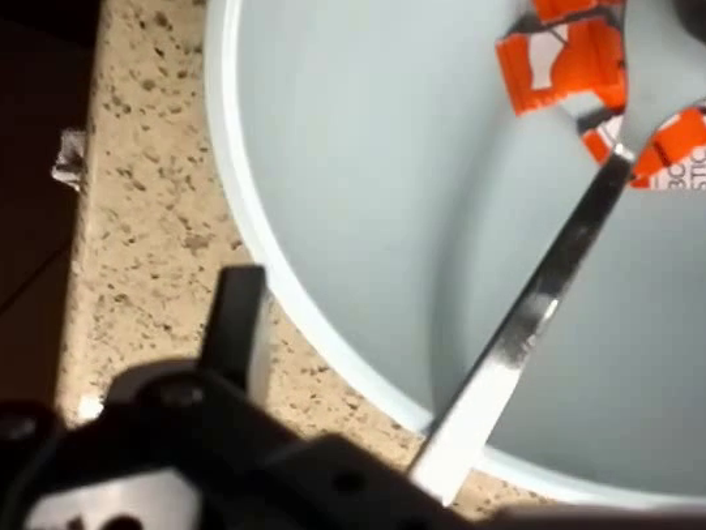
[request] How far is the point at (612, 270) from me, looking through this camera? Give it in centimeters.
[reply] 25.2 cm
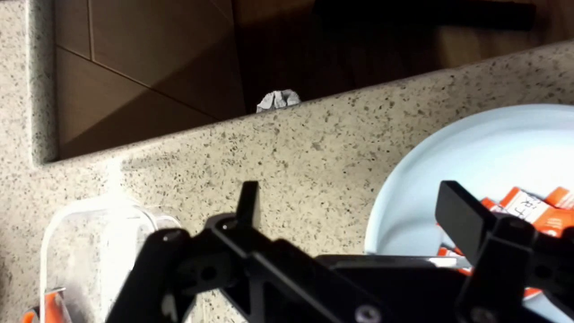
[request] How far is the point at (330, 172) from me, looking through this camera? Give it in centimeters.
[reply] 29.5 cm
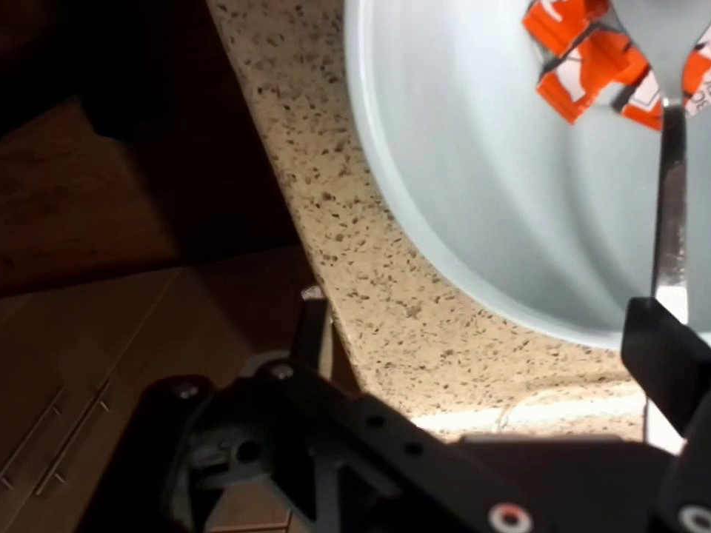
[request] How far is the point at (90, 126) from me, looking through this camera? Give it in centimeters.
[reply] 117.1 cm
